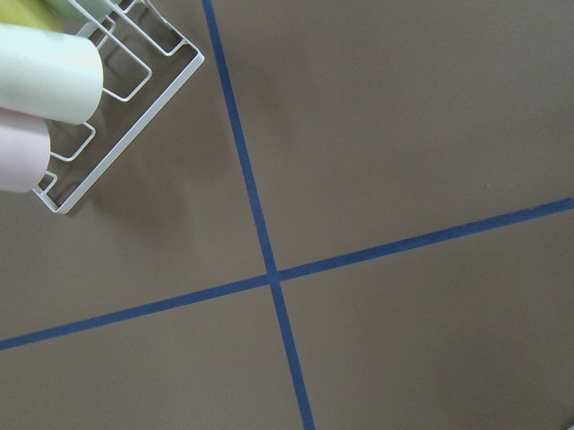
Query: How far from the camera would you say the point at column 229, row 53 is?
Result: 42.9 centimeters
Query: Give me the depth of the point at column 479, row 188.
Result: 36.8 centimeters
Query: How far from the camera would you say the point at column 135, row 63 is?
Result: 44.3 centimeters
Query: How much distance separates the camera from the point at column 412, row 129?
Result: 38.5 centimeters
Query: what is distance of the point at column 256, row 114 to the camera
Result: 41.6 centimeters
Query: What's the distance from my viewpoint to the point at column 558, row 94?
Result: 36.4 centimeters
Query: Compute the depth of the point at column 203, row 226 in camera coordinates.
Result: 41.3 centimeters
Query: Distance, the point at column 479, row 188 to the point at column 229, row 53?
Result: 27.7 centimeters
